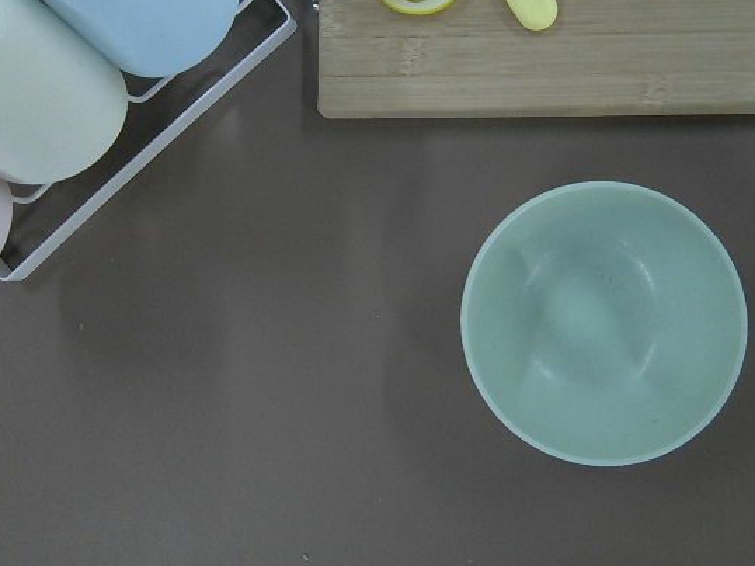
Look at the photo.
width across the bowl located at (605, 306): 13.7 cm.
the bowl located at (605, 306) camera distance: 36.9 cm.
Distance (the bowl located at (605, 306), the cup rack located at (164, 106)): 28.4 cm.
